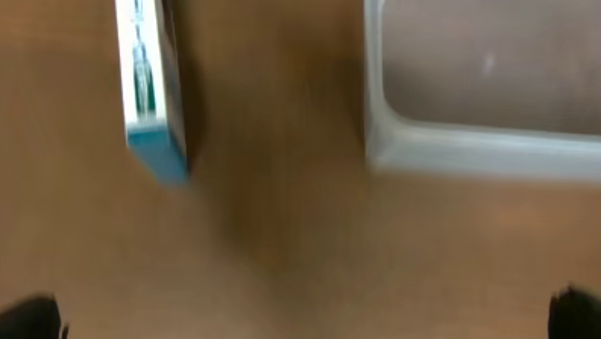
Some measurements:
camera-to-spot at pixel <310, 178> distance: 314 mm
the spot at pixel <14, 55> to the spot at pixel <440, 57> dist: 292 mm
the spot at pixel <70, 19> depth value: 338 mm
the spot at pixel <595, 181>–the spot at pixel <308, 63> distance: 205 mm
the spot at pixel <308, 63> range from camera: 335 mm
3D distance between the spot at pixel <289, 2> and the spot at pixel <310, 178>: 130 mm
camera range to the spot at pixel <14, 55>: 330 mm
